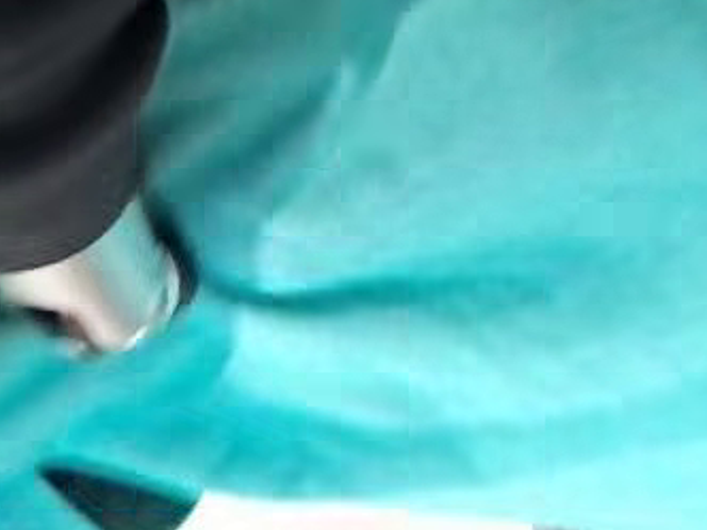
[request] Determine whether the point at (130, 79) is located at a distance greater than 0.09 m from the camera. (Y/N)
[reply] N
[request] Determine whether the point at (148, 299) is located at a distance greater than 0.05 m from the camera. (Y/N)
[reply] Y
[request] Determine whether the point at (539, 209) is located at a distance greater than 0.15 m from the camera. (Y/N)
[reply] N
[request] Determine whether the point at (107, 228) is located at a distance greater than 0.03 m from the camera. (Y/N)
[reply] Y
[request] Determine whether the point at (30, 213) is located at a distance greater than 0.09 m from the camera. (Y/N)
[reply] N
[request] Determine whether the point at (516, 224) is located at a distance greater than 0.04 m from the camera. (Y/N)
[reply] Y
